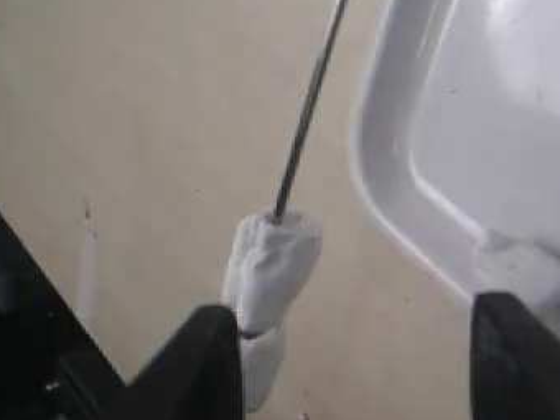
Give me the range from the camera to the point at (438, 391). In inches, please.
It's 10.0 in away.
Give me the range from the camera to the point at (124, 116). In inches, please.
It's 16.5 in away.
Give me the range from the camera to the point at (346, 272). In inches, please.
It's 11.2 in away.
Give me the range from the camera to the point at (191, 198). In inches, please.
It's 14.6 in away.
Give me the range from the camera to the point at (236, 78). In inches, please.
It's 12.9 in away.
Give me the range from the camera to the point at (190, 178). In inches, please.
It's 14.6 in away.
